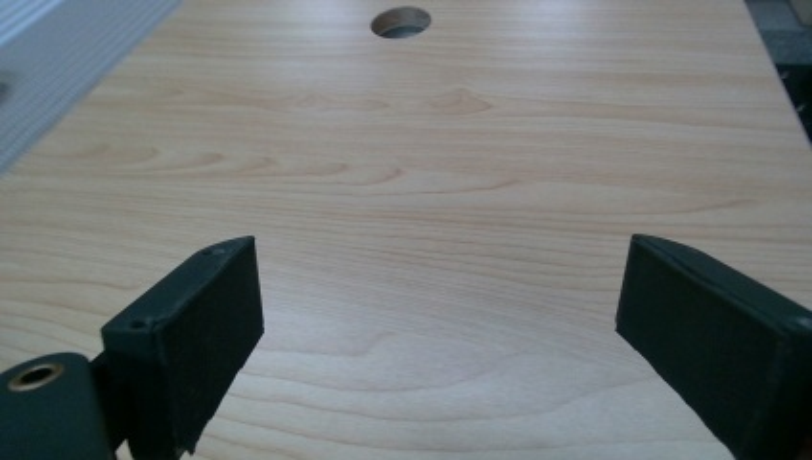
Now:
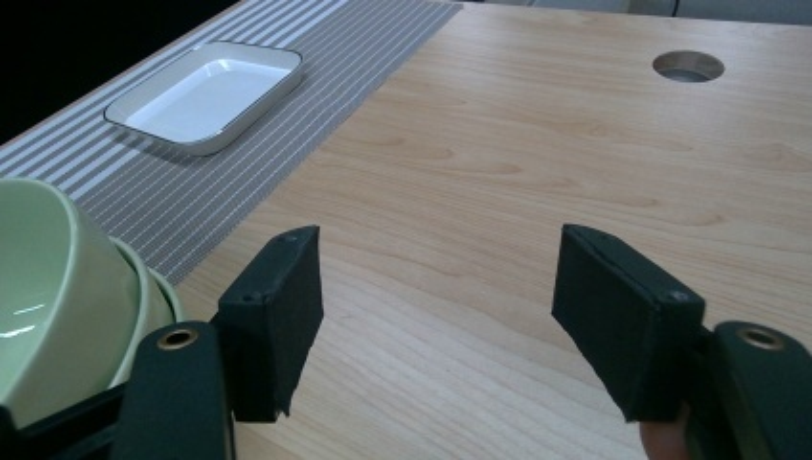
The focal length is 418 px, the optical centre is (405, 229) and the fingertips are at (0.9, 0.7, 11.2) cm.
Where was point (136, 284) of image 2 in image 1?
out of view
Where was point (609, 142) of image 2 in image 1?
[315, 112]
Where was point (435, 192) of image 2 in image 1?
[131, 199]
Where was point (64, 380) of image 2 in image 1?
out of view
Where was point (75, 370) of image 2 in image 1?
out of view
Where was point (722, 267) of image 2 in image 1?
[391, 220]
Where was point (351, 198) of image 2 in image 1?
[36, 224]
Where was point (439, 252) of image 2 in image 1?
[122, 266]
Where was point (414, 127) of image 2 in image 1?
[122, 129]
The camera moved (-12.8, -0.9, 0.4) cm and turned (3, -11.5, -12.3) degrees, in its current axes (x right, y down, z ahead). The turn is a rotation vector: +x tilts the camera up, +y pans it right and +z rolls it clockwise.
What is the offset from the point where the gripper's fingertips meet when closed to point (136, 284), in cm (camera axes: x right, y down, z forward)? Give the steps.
Same point in image 1: out of view, so can't triangulate
Estimated depth: about 14.5 cm
Right of the camera = (x - centre x) * depth / focal length = (136 - 405) * 14.5 / 418 = -9.3 cm
Down from the camera = (y - centre y) * depth / focal length = (284 - 229) * 14.5 / 418 = 1.9 cm
From the fingertips = (right, down, depth) - fingertips = (-9.3, 1.9, 14.5) - (0.9, 0.7, 11.2) = (-10.2, 1.2, 3.3) cm
Between the fingers? no
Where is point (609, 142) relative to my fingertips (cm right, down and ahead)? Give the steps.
Same point in image 1: (315, 112)
Lens distortion: small
Without the rotation = (315, 112) rotated by (-3, 11.5, 12.3) degrees = (424, 130)
Parallax in x = 424 - 609 = -185 px
Pixels from centre = 424 - 405 = 19 px
Depth = (focal length * move right - pixels from centre * move ahead) / parallax = (418 * (-12.8) - 19 * 0.4) / (-185) = (-5350.4 - 7.6) / (-185) = -5358 / (-185) = 29.0 cm
Right of the camera: about 14.3 cm
Down from the camera: about -6.1 cm
From the fingertips = (right, down, depth) - fingertips = (14.3, -6.1, 29.0) - (0.9, 0.7, 11.2) = (13.4, -6.8, 17.8) cm
Between the fingers? no
